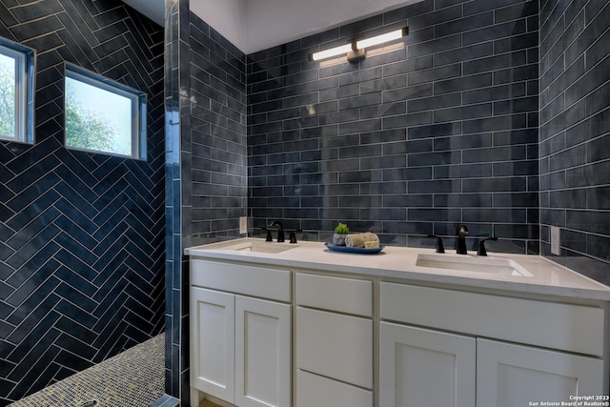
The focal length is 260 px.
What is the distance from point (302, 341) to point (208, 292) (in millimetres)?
633

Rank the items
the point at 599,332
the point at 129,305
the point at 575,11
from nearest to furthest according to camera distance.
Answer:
the point at 599,332
the point at 575,11
the point at 129,305

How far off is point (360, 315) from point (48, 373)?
2.13m

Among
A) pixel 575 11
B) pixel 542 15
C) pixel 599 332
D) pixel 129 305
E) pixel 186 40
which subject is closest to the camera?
pixel 599 332

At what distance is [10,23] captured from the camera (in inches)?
62.9

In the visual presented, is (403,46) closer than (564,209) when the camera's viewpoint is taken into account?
No

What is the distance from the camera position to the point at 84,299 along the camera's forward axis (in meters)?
1.96

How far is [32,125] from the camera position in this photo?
1.69 metres

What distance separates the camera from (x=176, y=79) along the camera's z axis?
1601mm

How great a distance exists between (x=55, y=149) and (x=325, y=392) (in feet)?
7.43

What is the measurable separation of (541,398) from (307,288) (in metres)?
0.93

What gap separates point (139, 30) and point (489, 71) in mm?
2740

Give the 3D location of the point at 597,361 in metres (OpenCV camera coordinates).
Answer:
(0.94, 0.51, 0.85)

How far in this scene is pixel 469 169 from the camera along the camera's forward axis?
5.01 feet

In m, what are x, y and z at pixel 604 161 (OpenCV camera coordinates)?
(0.99, -0.14, 0.87)

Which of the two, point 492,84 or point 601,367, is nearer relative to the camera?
point 601,367

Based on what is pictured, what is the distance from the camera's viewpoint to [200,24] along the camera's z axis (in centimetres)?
179

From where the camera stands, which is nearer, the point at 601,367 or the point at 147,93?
the point at 601,367

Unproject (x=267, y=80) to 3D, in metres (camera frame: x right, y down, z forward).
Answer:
(-0.30, -0.99, 2.13)

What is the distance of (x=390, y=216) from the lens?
1.73m

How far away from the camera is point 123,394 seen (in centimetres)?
168

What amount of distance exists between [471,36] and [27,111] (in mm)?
2772

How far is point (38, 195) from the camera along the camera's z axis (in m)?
1.72
